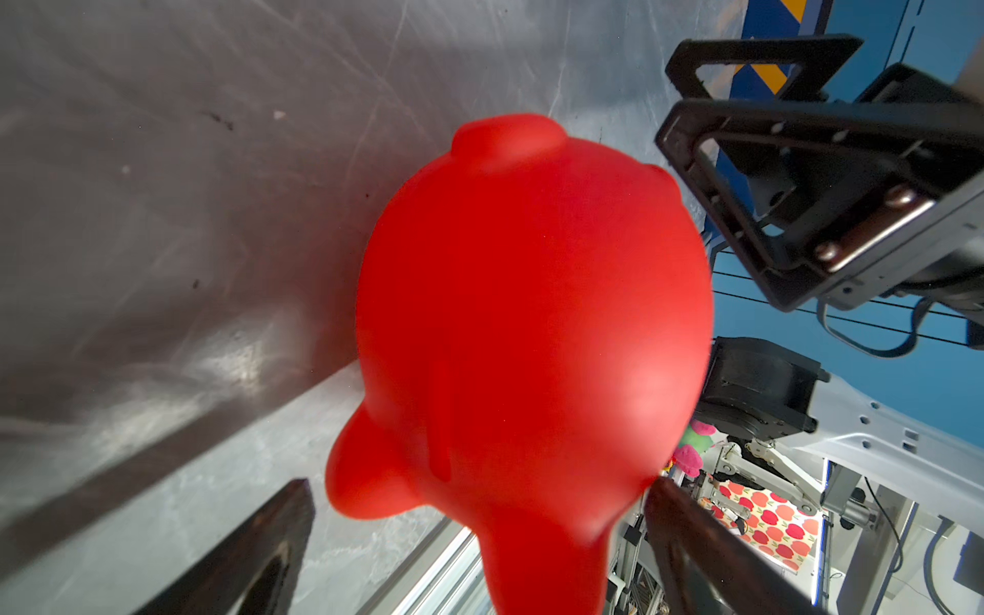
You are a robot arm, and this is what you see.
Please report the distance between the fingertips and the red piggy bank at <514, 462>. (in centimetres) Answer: 2.7 centimetres
